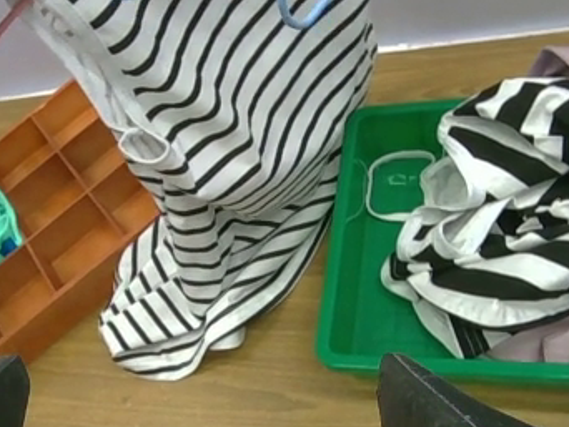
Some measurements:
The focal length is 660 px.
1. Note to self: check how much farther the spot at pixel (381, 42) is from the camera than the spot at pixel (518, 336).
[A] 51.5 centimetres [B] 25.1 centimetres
[B]
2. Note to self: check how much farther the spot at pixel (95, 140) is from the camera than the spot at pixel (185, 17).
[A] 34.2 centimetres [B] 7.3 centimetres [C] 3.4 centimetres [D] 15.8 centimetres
[A]
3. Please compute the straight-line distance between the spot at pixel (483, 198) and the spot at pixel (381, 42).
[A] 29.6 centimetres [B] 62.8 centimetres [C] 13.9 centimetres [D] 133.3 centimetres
[A]
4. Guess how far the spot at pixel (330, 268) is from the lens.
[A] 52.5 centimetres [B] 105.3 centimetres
[A]
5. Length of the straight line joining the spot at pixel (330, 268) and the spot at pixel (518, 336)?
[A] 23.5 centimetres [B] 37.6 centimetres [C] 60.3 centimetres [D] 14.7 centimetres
[D]
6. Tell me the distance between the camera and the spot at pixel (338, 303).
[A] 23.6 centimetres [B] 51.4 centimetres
[B]
